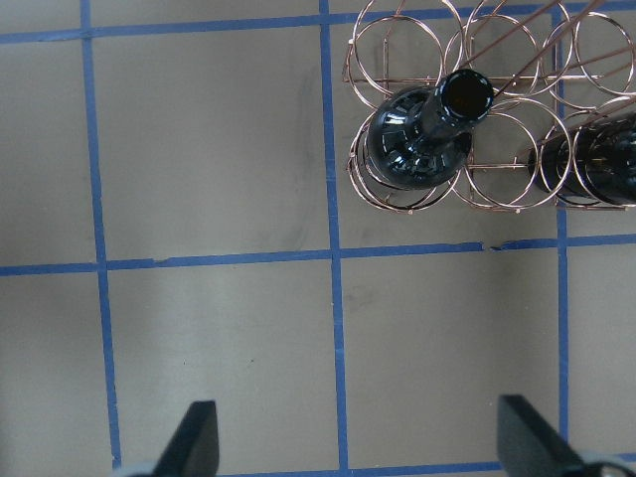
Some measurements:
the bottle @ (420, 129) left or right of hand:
right
